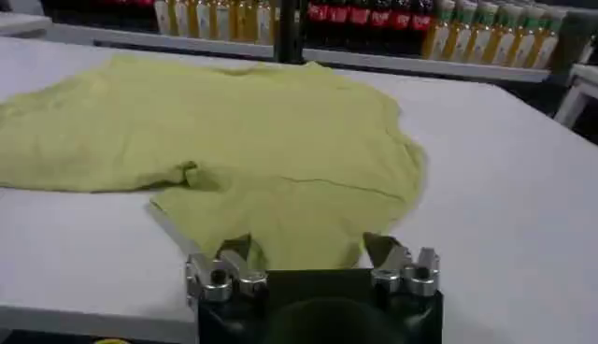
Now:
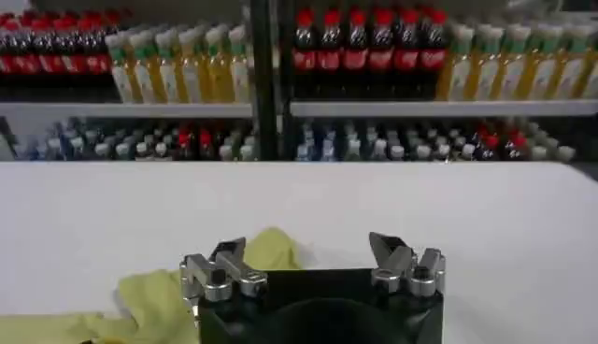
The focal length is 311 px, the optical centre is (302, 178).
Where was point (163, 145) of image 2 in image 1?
hidden
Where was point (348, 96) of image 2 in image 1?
[351, 48]
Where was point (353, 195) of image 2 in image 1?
[356, 83]
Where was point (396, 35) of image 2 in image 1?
[394, 0]
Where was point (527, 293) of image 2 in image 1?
[446, 120]
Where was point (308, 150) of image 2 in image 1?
hidden
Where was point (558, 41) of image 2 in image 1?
[517, 19]
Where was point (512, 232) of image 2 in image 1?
[448, 104]
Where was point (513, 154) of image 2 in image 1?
hidden
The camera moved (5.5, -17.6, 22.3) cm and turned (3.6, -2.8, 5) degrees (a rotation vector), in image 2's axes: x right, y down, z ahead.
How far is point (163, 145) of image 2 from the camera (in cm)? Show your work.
Match in image 1: hidden, so can't triangulate
Depth by eye ≈ 105.2 cm
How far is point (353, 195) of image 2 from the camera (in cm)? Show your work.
Match in image 1: (356, 83)
Lens distortion: small
Corrected for the turn = (356, 83) rotated by (-3.6, 2.8, -5) degrees = (363, 98)
Shift in y = 98 - 195 = -97 px
Pixels from centre = 98 - 178 = -80 px
Depth = (focal length × move down - pixels from centre × move ahead) / shift = (311 × (-17.6) - (-80) × 22.3) / (-97) = (-5473.6 - (-1784)) / (-97) = -3689.6 / (-97) = 38.0 cm
